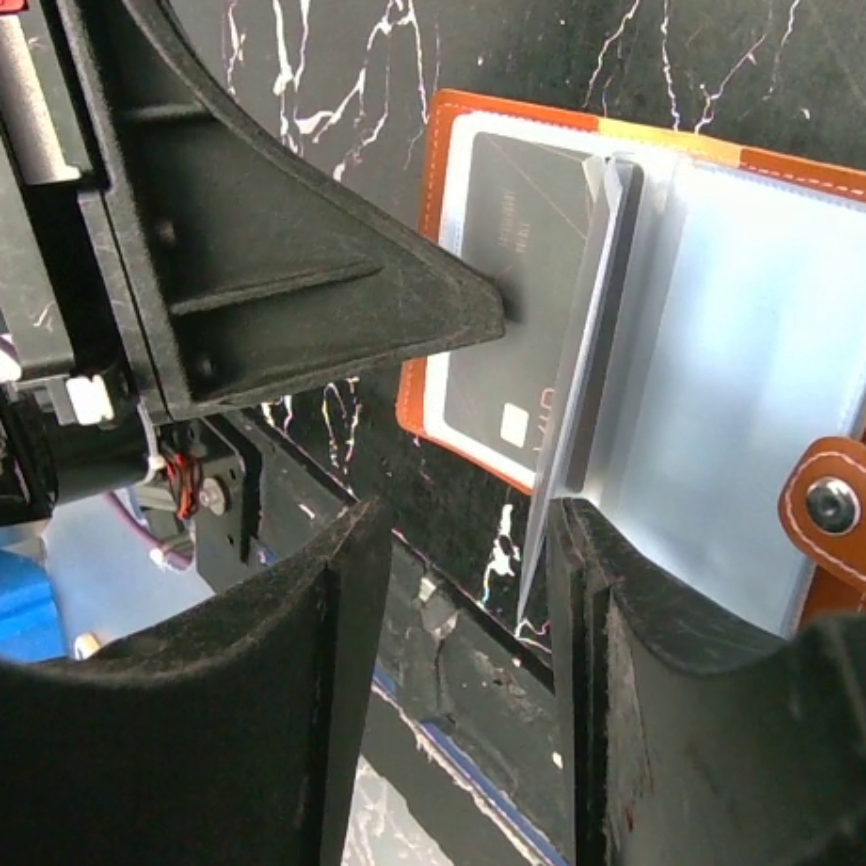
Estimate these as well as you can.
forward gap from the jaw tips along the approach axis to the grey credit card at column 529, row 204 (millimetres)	77
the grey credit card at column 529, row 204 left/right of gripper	right
